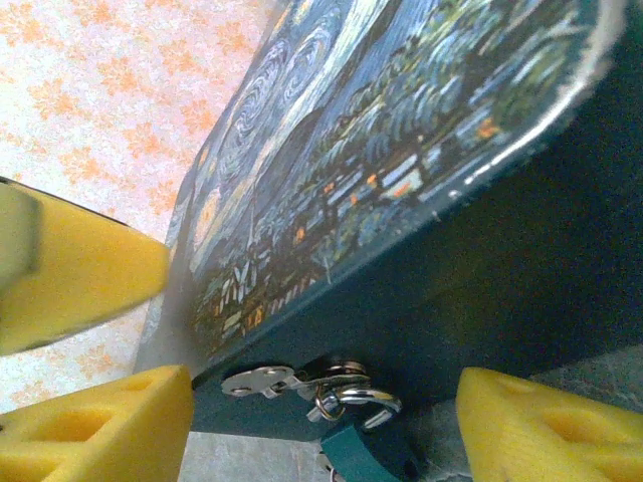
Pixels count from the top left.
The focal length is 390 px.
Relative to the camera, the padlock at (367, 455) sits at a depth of 4.4 inches.
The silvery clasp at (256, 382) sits 3.5 inches from the camera.
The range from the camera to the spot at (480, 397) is 3.2 inches.
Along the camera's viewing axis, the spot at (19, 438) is 2.5 inches out.
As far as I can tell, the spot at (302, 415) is 4.4 inches from the camera.
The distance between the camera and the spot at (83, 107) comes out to 22.1 inches.
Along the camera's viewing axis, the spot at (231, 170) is 5.2 inches out.
